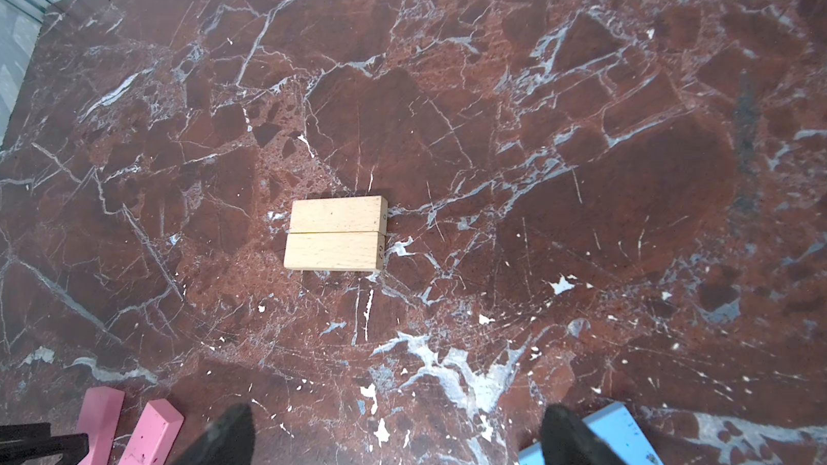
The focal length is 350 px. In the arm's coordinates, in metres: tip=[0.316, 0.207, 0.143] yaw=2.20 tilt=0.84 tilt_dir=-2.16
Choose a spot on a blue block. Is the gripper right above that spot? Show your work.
Blue block: pixel (612, 422)
Where the gripper would land: (467, 374)
Gap right in the image ≈ 0.072 m
Gap up in the image ≈ -0.018 m
Image right, in the arm's axes = (cos(yaw), sin(yaw)) = (cos(2.20), sin(2.20)) = (-0.589, 0.808)
Image up, in the arm's axes = (-sin(yaw), cos(yaw)) = (-0.808, -0.589)
Move = gap right × image right + gap up × image up = 0.072 × (-0.589, 0.808) + (-0.018) × (-0.808, -0.589) = (-0.028, 0.069) m
New position = tip + move = (0.316, 0.207) + (-0.028, 0.069) = (0.288, 0.276) m
Length of the move = √((-0.028)² + 0.069²) = 0.074 m
Lined up (within 0.02 m)? 0.074 ≥ 0.02, so no
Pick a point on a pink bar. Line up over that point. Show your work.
Pink bar: pixel (141, 462)
Where the gripper would land: (467, 374)
Gap right in the image ≈ -0.245 m
Gap up in the image ≈ -0.062 m
Image right, in the arm's axes = (cos(yaw), sin(yaw)) = (cos(2.20), sin(2.20)) = (-0.589, 0.808)
Image up, in the arm's axes = (-sin(yaw), cos(yaw)) = (-0.808, -0.589)
Move = gap right × image right + gap up × image up = -0.245 × (-0.589, 0.808) + (-0.062) × (-0.808, -0.589) = (0.194, -0.161) m
New position = tip + move = (0.316, 0.207) + (0.194, -0.161) = (0.510, 0.046) m
Length of the move = √(0.194² + (-0.161)²) = 0.252 m
Lined up already (within 0.02 m)? 0.252 ≥ 0.02, so no
